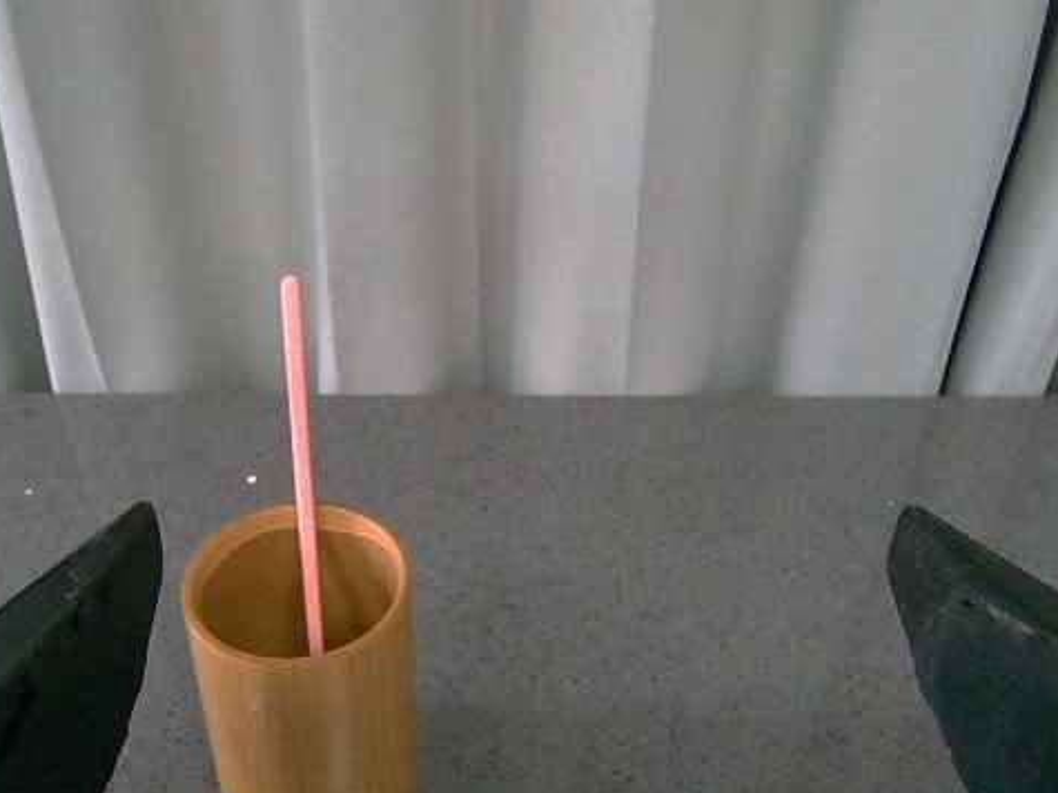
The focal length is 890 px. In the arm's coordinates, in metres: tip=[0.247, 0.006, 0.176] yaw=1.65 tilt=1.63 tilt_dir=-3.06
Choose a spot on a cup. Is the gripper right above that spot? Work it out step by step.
Cup: at (312, 731)
Going straight down, the gripper lands: below the image
Offset right in the image ≈ -0.055 m
Offset up in the image ≈ 0.125 m
Image right, in the arm's axes = (cos(yaw), sin(yaw)) = (cos(1.65), sin(1.65)) = (-0.079, 0.997)
Image up, in the arm's axes = (-sin(yaw), cos(yaw)) = (-0.997, -0.079)
Move = offset right × image right + offset up × image up = -0.055 × (-0.079, 0.997) + 0.125 × (-0.997, -0.079) = (-0.120, -0.065) m
Goal = tip + move = (0.247, 0.006) + (-0.120, -0.065) = (0.127, -0.059) m
Distance to move = √((-0.120)² + (-0.065)²) = 0.136 m
Lined up (within 0.02 m)? 0.136 ≥ 0.02, so no
